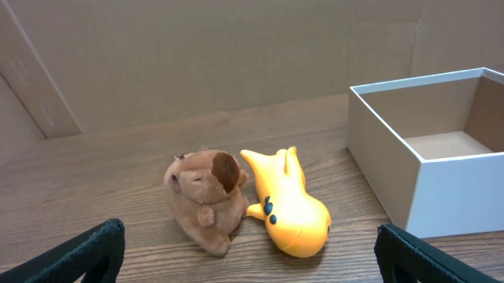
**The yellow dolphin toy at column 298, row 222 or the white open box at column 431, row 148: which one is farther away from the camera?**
the white open box

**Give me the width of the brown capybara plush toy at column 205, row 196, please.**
9.8 cm

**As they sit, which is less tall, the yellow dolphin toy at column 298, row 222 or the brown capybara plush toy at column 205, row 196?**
the yellow dolphin toy

